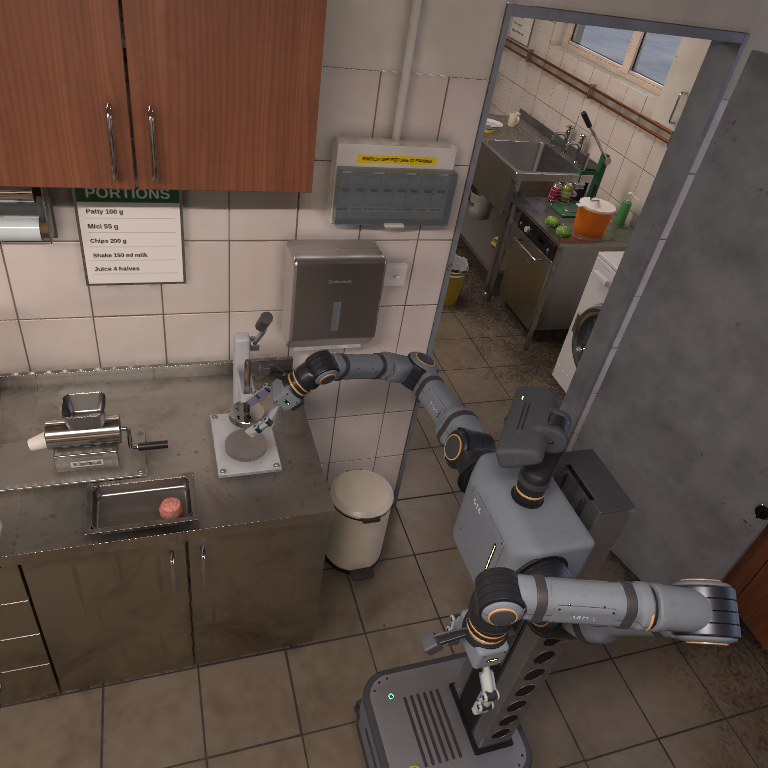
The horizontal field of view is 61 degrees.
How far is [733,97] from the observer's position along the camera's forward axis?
2.043 meters

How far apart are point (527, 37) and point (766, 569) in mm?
4125

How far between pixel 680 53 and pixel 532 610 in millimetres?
3209

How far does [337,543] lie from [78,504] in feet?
3.647

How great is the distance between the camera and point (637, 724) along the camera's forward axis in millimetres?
2342

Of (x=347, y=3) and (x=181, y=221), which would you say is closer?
(x=347, y=3)

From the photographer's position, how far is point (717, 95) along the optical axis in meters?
2.100

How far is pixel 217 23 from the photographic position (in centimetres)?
129.3

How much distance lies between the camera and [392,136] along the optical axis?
1.847 meters

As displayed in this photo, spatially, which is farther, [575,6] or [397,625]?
[397,625]

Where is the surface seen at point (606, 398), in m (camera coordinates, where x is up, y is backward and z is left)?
(-0.061, -2.759, -0.944)

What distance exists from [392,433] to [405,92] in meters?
1.338

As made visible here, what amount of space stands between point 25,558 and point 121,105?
1078 mm

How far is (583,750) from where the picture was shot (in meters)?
2.242

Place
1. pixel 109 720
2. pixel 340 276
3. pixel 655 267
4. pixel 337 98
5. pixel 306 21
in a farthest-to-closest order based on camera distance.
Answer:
pixel 655 267 > pixel 109 720 > pixel 340 276 > pixel 337 98 > pixel 306 21

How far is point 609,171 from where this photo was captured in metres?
4.181

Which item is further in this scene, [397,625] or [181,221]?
[397,625]

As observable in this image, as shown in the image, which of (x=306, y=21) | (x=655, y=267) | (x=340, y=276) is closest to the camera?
(x=306, y=21)

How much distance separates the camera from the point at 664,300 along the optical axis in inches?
95.12

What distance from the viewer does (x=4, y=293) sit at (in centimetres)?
182.8

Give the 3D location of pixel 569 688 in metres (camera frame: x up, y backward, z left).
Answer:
(-1.129, -2.412, -0.688)

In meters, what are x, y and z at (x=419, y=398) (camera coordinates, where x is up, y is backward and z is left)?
(-0.037, -1.681, -0.092)

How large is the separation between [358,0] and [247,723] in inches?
85.85
